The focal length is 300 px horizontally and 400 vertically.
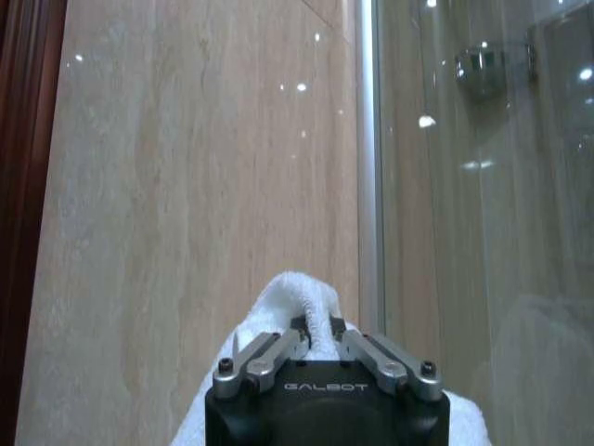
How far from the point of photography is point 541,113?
1.387 feet

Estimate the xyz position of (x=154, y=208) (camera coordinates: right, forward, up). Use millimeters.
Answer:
(-162, 337, 17)

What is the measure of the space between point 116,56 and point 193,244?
0.18 meters

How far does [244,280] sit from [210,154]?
132 millimetres

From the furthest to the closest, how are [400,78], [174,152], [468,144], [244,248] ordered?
1. [400,78]
2. [468,144]
3. [244,248]
4. [174,152]

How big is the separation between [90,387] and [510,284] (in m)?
0.52

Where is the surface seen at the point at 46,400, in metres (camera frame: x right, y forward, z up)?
(-0.220, 0.262, -0.112)

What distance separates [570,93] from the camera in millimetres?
402

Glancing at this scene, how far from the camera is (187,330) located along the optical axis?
349mm

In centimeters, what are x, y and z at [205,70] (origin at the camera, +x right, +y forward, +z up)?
(-12.4, 39.9, 15.9)

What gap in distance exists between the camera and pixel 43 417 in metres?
0.26

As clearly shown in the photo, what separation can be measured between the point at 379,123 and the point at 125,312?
0.51 metres

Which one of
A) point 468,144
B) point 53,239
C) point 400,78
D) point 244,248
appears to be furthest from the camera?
point 400,78

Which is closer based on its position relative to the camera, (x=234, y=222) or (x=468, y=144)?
(x=234, y=222)

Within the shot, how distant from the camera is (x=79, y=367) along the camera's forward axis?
27.8cm

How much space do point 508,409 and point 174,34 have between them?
1.905ft

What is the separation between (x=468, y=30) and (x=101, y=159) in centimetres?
57.2

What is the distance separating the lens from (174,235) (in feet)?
1.15

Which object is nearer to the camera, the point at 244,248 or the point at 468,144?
the point at 244,248

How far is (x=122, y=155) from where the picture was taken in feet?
1.05

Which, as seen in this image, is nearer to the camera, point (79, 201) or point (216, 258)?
point (79, 201)

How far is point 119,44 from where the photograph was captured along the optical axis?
13.02 inches

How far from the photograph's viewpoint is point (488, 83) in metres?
0.48
